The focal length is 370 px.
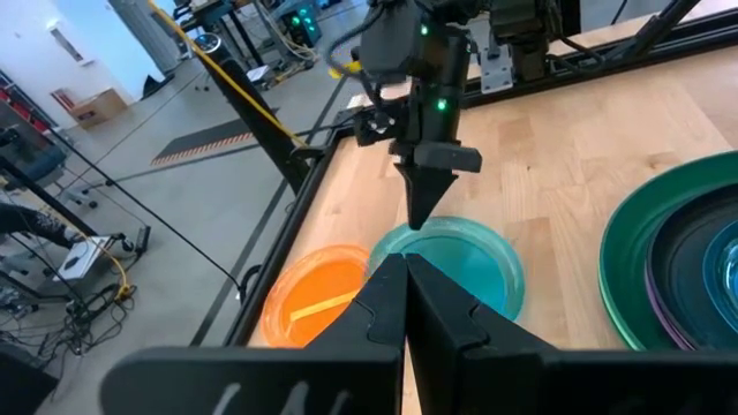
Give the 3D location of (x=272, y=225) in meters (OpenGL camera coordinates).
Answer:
(-0.611, -0.085, -2.293)

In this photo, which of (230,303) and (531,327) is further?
(230,303)

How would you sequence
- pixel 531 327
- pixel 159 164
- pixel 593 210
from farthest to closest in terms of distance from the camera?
pixel 159 164 → pixel 593 210 → pixel 531 327

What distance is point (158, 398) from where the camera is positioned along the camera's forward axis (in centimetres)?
3.6

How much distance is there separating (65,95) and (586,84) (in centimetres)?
735.0

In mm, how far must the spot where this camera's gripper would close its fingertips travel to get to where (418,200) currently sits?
294

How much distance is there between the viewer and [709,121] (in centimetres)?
42.3

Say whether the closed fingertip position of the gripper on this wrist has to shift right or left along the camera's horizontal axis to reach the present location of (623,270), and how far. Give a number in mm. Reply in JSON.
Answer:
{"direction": "right", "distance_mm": 189}

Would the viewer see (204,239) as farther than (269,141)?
Yes

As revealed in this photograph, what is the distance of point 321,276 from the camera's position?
481 mm

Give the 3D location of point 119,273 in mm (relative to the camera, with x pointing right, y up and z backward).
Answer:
(-1732, -427, -2535)

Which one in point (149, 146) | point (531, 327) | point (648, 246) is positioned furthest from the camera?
point (149, 146)

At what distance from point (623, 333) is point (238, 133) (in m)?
3.757

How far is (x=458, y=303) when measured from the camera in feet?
0.242

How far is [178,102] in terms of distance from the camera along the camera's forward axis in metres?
5.348

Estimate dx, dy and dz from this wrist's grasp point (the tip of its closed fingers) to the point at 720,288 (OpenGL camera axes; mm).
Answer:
(229, -34, -145)

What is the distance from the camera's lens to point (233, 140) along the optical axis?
351.8cm

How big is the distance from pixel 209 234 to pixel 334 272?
89.40 inches

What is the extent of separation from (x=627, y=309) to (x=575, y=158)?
0.247 meters

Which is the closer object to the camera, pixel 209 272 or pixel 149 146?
pixel 209 272

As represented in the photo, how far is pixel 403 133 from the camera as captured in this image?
14.96 inches

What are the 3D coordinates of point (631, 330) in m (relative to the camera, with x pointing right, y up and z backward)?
(0.177, -0.081, -0.253)

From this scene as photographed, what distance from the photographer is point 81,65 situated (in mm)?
5645

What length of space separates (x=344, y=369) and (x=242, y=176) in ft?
10.108

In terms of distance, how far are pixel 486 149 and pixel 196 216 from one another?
265.5cm

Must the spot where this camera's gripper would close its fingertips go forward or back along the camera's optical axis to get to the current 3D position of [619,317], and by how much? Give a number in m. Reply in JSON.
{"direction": "forward", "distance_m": 0.152}

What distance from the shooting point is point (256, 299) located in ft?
1.574
